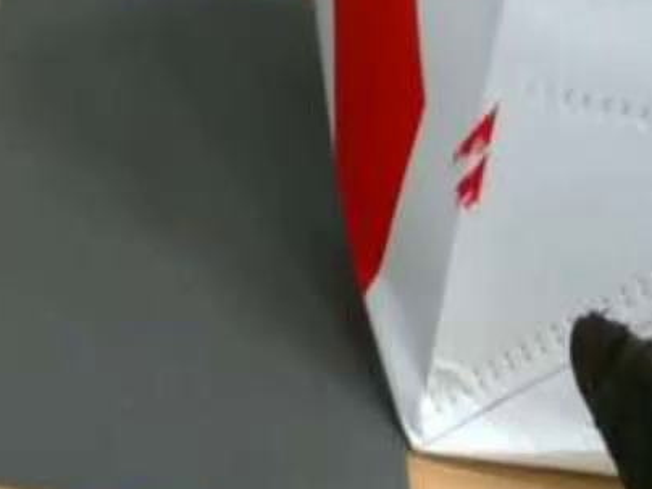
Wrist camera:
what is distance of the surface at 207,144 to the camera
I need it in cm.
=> 40.3
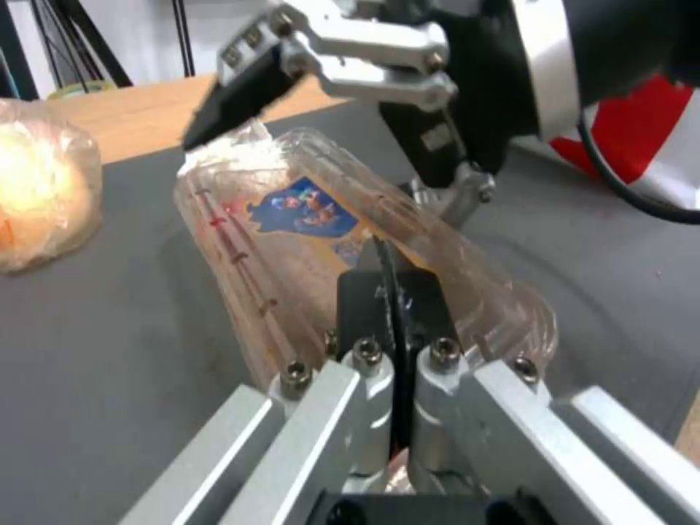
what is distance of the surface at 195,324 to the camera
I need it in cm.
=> 18.5
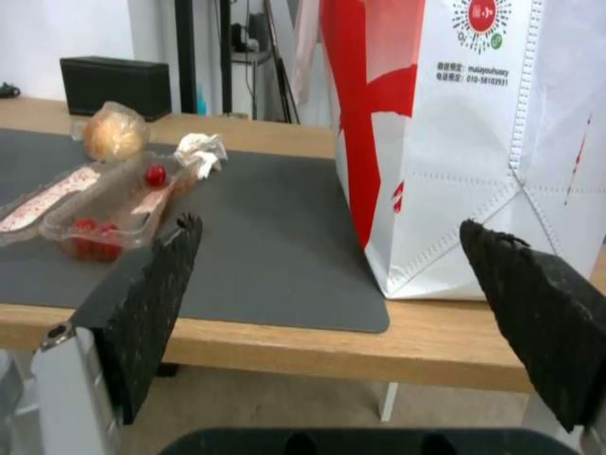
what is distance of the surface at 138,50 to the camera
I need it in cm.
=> 83.9
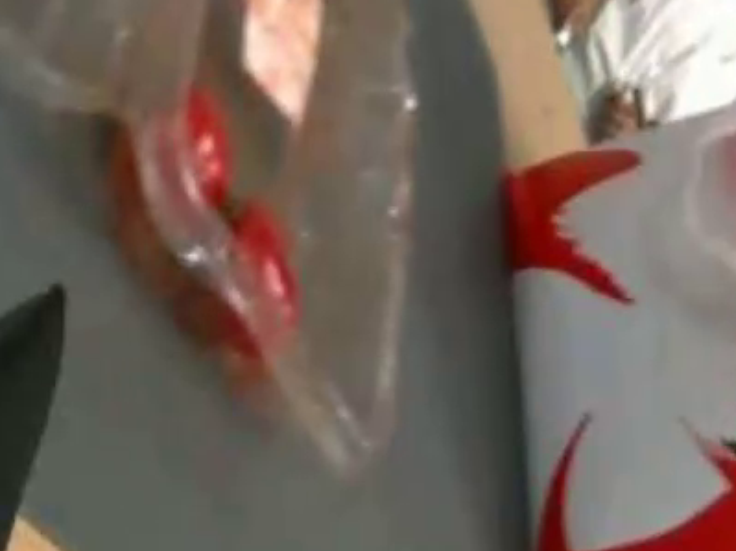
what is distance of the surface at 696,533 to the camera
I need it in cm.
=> 37.7
